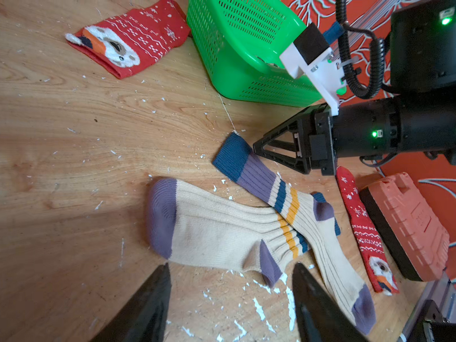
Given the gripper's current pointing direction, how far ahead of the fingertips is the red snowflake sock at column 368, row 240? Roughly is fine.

21 cm

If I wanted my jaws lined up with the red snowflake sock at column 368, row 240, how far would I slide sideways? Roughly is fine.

Right: 27 cm

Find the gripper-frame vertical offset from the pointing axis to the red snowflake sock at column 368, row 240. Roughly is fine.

Down: 20 cm

